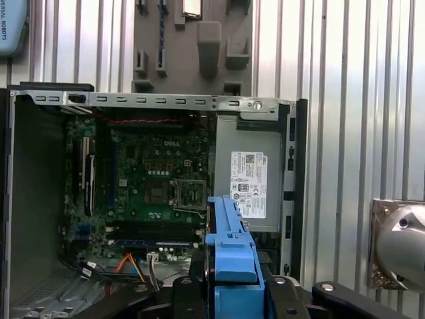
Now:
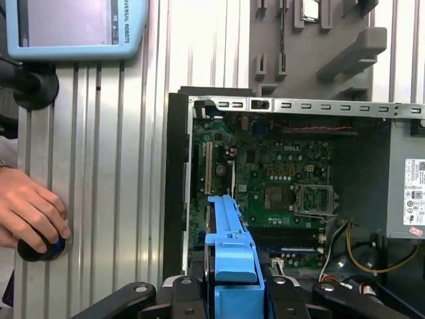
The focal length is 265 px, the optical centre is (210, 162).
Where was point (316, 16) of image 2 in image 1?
[198, 13]
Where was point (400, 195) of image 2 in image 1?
[227, 187]
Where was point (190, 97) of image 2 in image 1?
[11, 91]
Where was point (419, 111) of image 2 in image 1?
[237, 104]
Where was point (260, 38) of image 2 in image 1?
[144, 34]
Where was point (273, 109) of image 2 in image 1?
[88, 103]
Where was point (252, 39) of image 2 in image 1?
[135, 36]
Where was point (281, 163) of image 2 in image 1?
[162, 158]
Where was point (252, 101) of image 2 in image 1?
[70, 95]
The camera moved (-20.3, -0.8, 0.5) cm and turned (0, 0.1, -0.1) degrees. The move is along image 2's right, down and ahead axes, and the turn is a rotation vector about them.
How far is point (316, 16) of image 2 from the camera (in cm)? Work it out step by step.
Match in image 1: (198, 13)
Lens distortion: small
Corrected for the turn = (198, 13) rotated by (0, -0.1, 0.1) degrees = (198, 13)
Disparity in x = 198 - 316 = -118 px
Pixels from centre = 198 - 210 = -12 px
Depth = (focal length × move right - pixels from centre × move ahead) / disparity = (265 × (-20.3) - (-12) × 0.5) / (-118) = (-5379.5 - (-6)) / (-118) = -5373.5 / (-118) = 45.5 cm
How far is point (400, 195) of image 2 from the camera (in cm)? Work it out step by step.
Match in image 1: (227, 187)
Lens distortion: small
Corrected for the turn = (227, 187) rotated by (0, -0.1, 0.1) degrees = (226, 187)
Disparity in x = 226 - 400 = -174 px
Pixels from centre = 226 - 210 = 16 px
Depth = (focal length × move right - pixels from centre × move ahead) / disparity = (265 × (-20.3) - 16 × 0.5) / (-174) = (-5379.5 - 8) / (-174) = -5387.5 / (-174) = 31.0 cm
